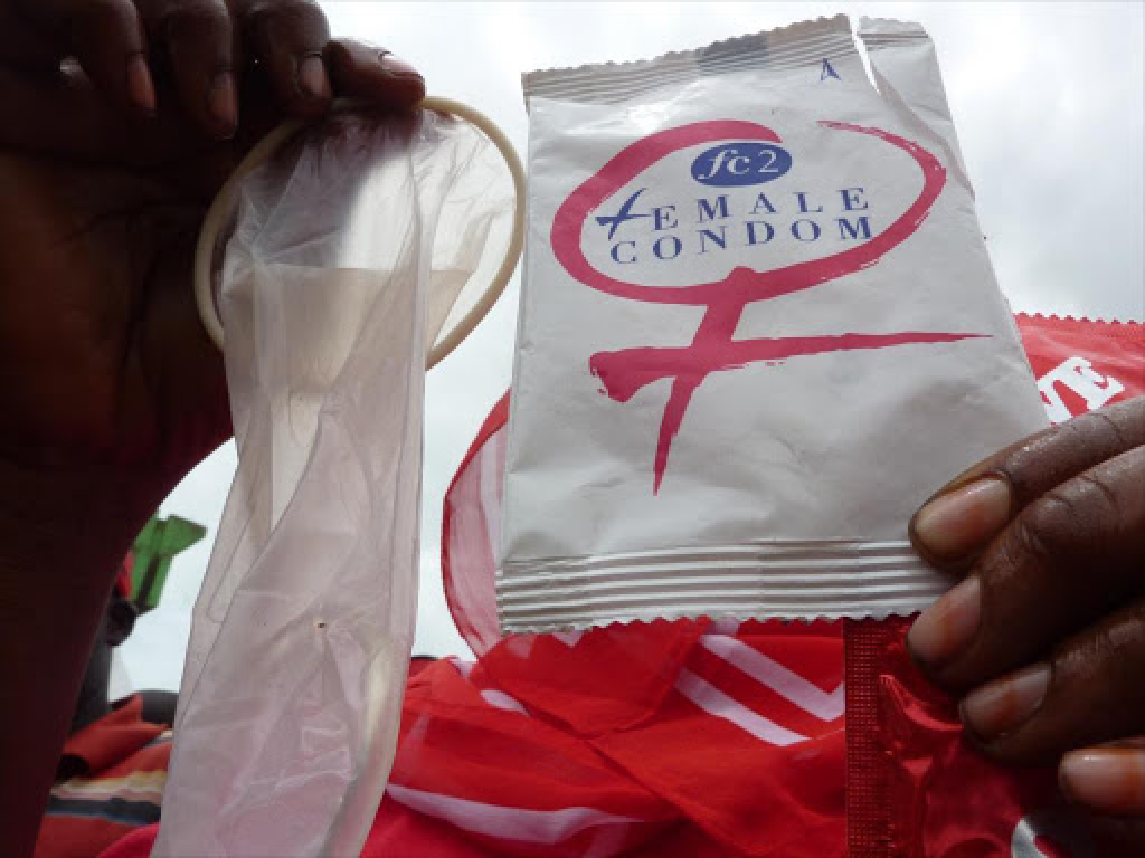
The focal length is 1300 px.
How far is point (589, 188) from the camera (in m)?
0.25
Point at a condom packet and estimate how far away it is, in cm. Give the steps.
Location: (745, 334)
Endpoints: (674, 615), (826, 21)
Apparent size = √((826 − 674)² + (615 − 21)²) = 613 px
Actual size ≈ 10.9 cm
Distance = focal length × actual size ÷ apparent size = 1300 × 10.9 ÷ 613 = 23.1 cm
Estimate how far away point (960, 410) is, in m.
0.22
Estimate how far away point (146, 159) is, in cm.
32.1
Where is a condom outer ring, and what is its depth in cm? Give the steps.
Location: (287, 135)
Endpoints: (200, 237), (524, 211)
Apparent size = √((524 − 200)² + (237 − 211)²) = 325 px
Actual size ≈ 7.1 cm
Distance = focal length × actual size ÷ apparent size = 1300 × 7.1 ÷ 325 = 28.4 cm
